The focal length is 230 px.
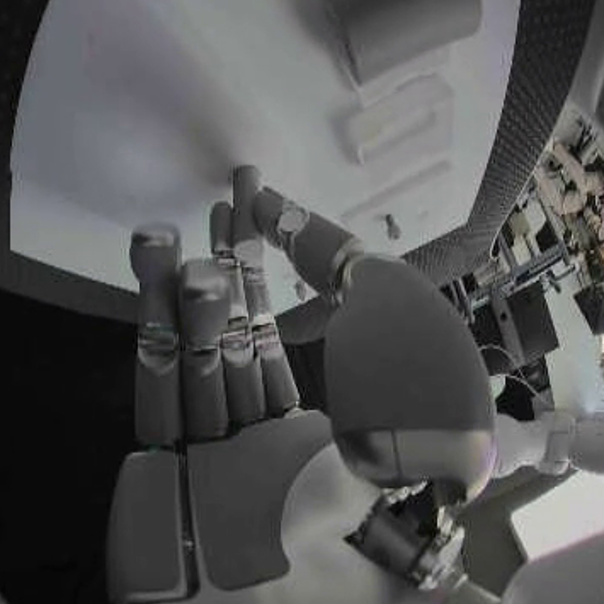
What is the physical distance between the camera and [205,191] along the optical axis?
137 millimetres

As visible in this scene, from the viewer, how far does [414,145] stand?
0.465 ft

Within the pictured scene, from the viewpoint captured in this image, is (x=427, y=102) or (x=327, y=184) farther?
(x=327, y=184)

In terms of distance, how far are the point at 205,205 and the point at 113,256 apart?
3.97 inches

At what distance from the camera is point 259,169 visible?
0.446 ft

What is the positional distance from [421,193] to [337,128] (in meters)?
0.111

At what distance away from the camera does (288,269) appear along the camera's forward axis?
26.8cm

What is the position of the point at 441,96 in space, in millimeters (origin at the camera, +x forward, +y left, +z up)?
(98, -85, 98)

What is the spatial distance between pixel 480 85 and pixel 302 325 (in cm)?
51.7

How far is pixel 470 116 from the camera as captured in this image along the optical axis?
0.121 meters

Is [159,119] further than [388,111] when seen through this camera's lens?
No

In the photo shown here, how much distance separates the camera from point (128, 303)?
0.250 metres

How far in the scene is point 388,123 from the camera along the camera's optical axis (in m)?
0.109

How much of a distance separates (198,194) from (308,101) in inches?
3.43

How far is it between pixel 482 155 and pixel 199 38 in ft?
0.795

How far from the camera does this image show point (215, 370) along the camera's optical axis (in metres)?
0.085

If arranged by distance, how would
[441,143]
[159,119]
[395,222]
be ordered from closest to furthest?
[159,119]
[441,143]
[395,222]

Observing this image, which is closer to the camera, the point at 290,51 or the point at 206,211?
the point at 290,51

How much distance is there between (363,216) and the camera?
7.92 inches

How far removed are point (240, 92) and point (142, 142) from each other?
0.190ft

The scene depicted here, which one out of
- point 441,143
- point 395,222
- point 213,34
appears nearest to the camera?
point 213,34

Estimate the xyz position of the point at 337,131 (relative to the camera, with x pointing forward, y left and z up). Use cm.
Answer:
(12.5, -2.3, 8.5)

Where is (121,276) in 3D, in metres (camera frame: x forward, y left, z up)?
(0.187, 0.183, 0.017)
